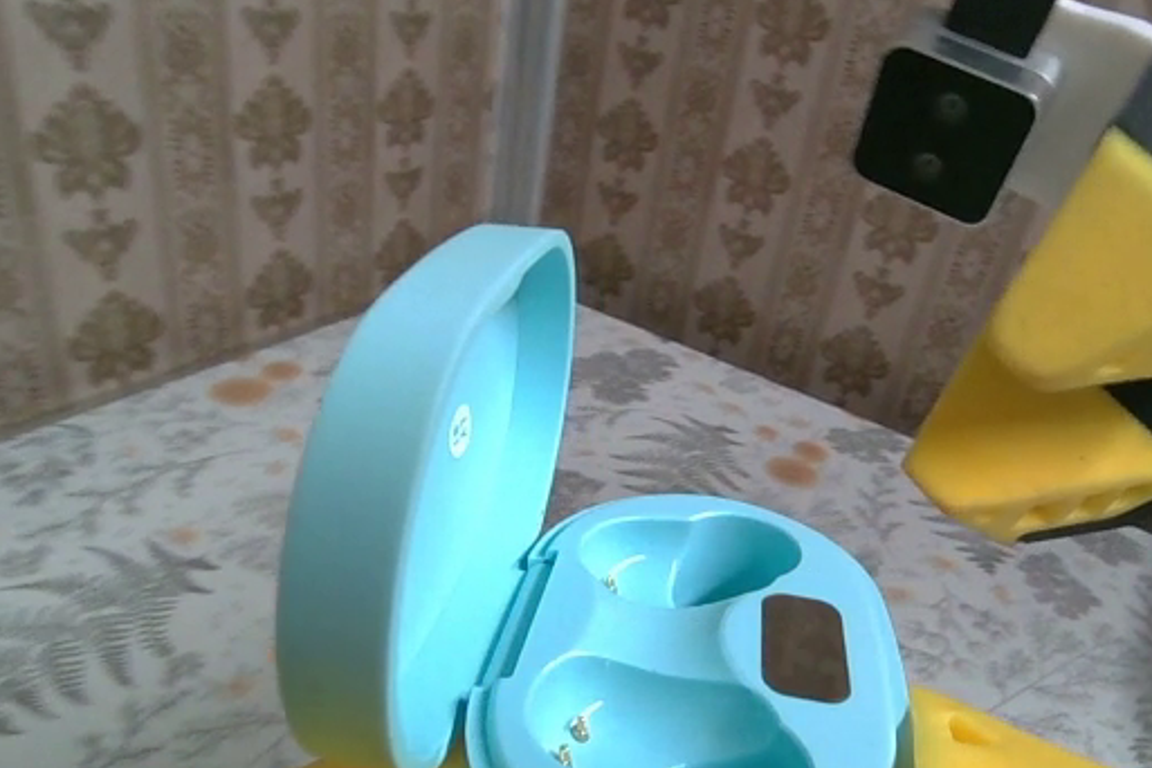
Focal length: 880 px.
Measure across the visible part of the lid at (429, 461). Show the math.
Real size ≈ 4.4 cm
Edge pixels: (350, 759), (493, 226)
Size in the image = √((493 − 350)² + (759 − 226)²) = 552 px
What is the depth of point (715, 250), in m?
0.859
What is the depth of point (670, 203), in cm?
86.4
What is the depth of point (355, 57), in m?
0.705
